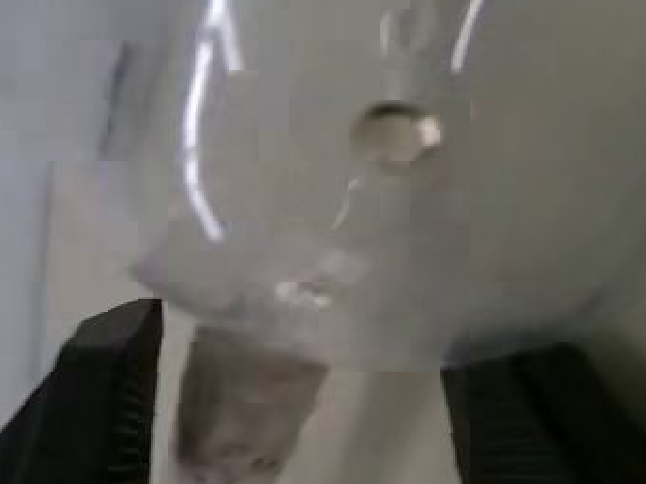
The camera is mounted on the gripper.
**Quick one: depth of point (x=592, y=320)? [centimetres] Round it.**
I'd estimate 9 centimetres.

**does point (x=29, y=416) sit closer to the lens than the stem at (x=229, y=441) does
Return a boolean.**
true

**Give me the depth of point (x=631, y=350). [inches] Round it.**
3 inches from the camera.

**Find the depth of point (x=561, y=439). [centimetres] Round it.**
Close to 7 centimetres.

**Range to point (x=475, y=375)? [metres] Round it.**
About 0.08 metres.

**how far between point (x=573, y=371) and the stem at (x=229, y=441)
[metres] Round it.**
I'd say 0.05 metres.

